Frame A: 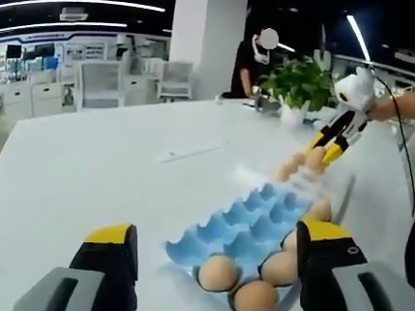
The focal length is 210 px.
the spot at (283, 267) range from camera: 0.18 m
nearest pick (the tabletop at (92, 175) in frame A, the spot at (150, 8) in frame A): The tabletop at (92, 175) in frame A
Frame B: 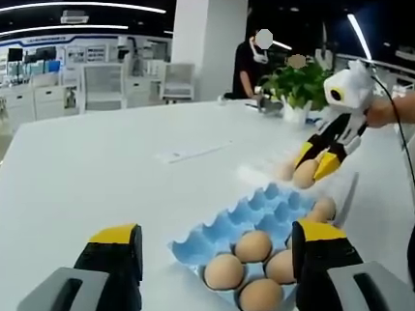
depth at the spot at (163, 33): 5.65 m
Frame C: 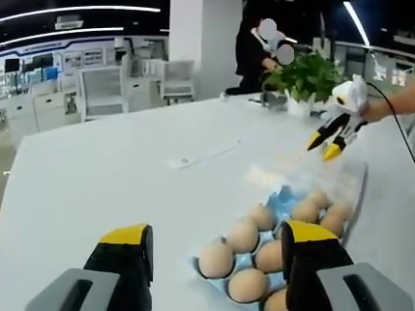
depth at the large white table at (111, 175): 0.45 m
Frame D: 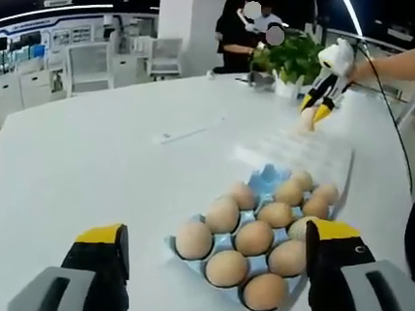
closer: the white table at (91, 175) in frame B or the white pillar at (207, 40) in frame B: The white table
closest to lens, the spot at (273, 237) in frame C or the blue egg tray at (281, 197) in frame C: The spot at (273, 237) in frame C
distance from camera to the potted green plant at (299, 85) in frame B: 0.82 m
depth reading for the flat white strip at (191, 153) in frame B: 0.56 m
